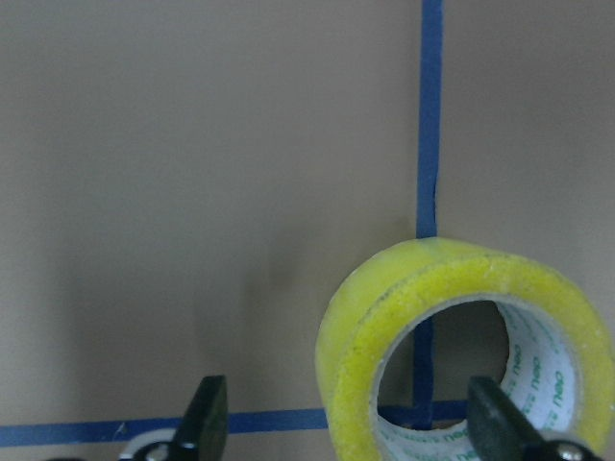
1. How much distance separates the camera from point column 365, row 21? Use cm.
19.6 cm
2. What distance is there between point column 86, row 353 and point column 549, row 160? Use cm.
22.9 cm
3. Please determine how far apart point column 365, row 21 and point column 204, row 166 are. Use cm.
9.5 cm
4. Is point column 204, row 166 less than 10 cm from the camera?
no
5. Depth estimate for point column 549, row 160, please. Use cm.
20.9 cm
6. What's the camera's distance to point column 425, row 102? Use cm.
20.1 cm
